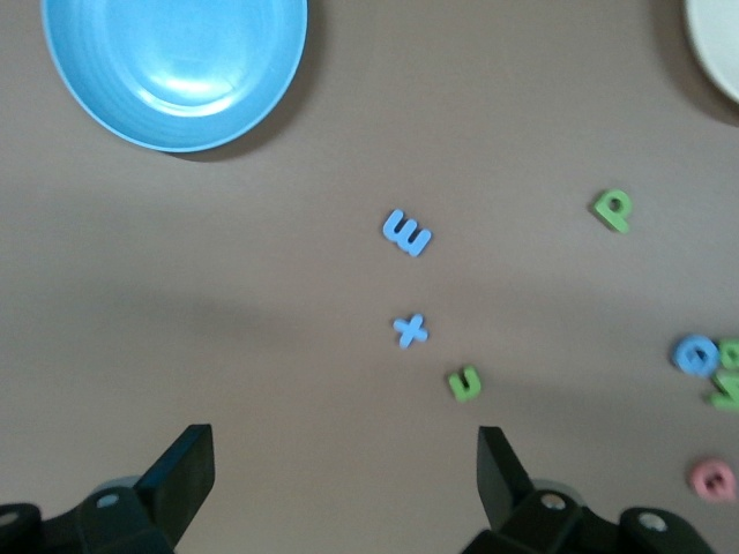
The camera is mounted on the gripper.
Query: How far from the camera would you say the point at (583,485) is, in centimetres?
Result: 39.5
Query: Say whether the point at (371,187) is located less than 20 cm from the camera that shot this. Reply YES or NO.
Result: NO
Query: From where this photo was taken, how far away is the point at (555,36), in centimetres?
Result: 34.2
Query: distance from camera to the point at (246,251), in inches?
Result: 14.8
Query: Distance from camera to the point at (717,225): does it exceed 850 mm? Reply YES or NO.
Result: NO
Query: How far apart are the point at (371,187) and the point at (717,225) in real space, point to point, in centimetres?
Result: 28.2
